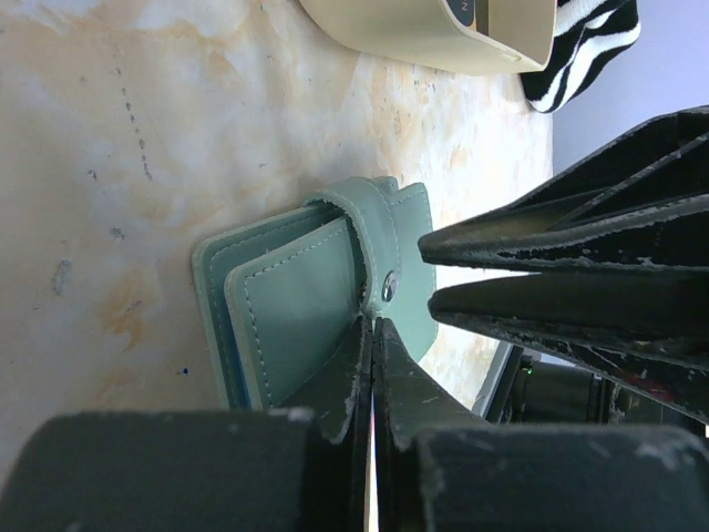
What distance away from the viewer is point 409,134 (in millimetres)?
206

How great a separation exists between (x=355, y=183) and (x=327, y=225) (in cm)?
1.9

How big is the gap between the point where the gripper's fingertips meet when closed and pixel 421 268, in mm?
39

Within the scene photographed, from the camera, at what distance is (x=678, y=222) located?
8.8 cm

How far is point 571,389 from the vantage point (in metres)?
0.380

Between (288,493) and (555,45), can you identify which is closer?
(288,493)

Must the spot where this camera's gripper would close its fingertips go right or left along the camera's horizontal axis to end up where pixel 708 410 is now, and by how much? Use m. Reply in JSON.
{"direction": "right", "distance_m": 0.068}

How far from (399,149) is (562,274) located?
8.9cm

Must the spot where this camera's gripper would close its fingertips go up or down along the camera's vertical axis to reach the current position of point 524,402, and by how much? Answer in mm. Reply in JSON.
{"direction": "down", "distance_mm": 94}

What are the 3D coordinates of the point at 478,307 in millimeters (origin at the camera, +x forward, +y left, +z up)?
(132, -34, -11)

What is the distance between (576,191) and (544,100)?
0.300 m

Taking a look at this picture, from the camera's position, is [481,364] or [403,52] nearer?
[403,52]

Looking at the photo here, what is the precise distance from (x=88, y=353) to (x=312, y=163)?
0.083 meters

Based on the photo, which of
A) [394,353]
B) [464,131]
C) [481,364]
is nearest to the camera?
[394,353]

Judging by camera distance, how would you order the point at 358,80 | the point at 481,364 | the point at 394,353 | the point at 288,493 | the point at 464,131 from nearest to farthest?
the point at 288,493
the point at 394,353
the point at 358,80
the point at 464,131
the point at 481,364

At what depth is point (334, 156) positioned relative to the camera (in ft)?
0.517

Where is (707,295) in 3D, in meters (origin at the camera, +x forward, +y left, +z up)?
(0.116, -0.089, -0.007)

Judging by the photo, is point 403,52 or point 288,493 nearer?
point 288,493

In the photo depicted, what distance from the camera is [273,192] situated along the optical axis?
13.3cm

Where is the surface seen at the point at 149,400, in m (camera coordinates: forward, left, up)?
(0.104, 0.044, -0.029)

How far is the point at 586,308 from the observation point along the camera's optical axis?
0.398ft

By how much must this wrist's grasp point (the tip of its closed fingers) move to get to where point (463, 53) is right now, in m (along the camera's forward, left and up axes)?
(0.012, -0.031, 0.091)

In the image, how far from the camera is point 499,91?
324mm

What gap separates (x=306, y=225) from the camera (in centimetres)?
13.7

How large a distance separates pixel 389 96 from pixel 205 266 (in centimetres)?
11.2

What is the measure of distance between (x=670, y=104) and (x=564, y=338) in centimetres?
54.4

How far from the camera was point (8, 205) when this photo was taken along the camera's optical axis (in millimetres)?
79
